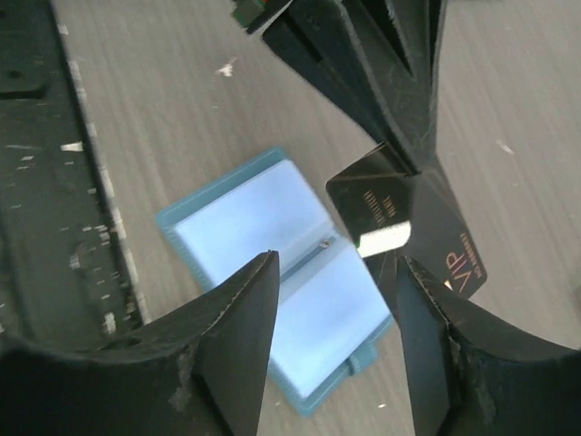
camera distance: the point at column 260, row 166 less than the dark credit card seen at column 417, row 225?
nope
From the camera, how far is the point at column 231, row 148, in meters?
Looks like 0.312 m.
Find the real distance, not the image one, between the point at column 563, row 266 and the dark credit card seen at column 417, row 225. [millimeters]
Best guess: 337 mm.
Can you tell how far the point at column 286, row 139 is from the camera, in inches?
13.0 in.
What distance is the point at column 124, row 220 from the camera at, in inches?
It's about 10.7 in away.
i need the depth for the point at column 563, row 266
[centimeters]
Around 41.4 cm.
